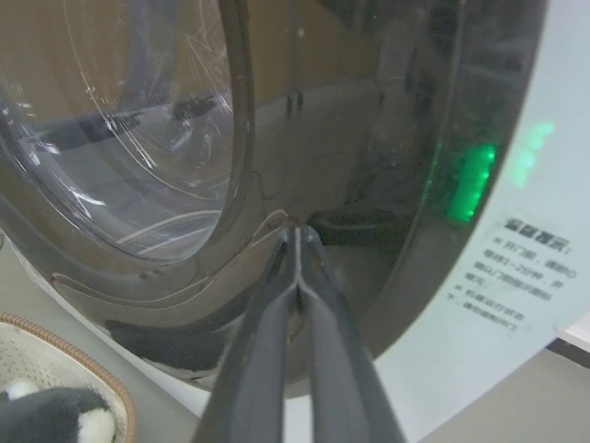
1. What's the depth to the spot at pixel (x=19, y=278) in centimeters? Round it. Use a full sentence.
In this image, the depth of the spot at pixel (x=19, y=278) is roughly 59 centimetres.
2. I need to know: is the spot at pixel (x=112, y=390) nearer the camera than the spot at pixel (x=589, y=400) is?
yes
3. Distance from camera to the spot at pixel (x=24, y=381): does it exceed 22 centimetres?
yes
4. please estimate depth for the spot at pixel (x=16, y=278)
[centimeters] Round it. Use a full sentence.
Judging by eye, the spot at pixel (x=16, y=278) is 59 centimetres from the camera.
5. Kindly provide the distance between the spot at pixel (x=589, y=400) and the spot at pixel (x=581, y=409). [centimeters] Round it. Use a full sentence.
The direct distance between the spot at pixel (x=589, y=400) and the spot at pixel (x=581, y=409) works out to 4 centimetres.
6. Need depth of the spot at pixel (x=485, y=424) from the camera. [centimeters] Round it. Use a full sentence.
The spot at pixel (x=485, y=424) appears at a camera distance of 56 centimetres.
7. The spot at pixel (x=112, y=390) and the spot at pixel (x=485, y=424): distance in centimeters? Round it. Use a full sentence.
The distance of the spot at pixel (x=112, y=390) from the spot at pixel (x=485, y=424) is about 64 centimetres.
